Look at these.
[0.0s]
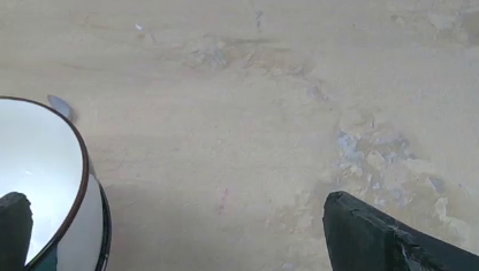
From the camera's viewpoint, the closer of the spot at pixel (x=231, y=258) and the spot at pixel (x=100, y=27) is the spot at pixel (x=231, y=258).
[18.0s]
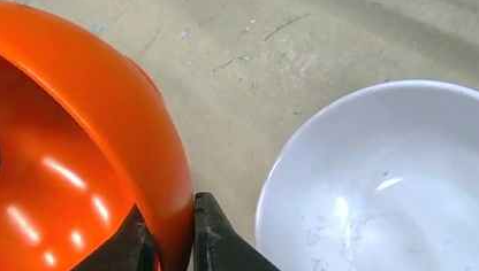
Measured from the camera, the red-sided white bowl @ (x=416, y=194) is 232 millimeters away.
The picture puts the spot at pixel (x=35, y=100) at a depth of 157 millimeters.
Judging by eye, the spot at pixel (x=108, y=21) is 396 millimeters from the camera.
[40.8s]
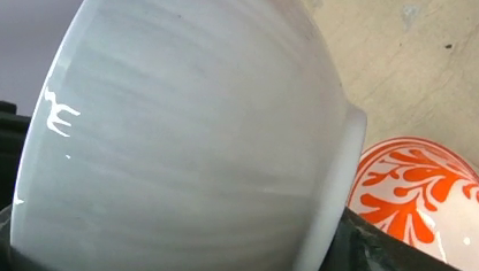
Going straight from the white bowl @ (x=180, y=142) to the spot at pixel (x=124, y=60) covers 19 millimeters.
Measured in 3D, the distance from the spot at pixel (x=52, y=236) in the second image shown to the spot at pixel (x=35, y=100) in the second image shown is 48 millimeters.
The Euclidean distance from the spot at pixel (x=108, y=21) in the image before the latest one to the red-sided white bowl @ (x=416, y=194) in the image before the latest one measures 273 millimeters.
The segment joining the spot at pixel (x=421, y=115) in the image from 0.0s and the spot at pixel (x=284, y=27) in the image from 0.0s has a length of 115 millimeters.
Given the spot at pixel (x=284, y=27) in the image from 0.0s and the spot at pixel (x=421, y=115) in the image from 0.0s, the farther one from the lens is the spot at pixel (x=284, y=27) in the image from 0.0s.
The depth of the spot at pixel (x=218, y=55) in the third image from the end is 348 millimeters.
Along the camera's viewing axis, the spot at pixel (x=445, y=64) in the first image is 356 millimeters out.
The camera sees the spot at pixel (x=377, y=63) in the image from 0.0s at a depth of 352 millimeters.
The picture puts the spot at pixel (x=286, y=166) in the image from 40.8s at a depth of 103 millimeters.
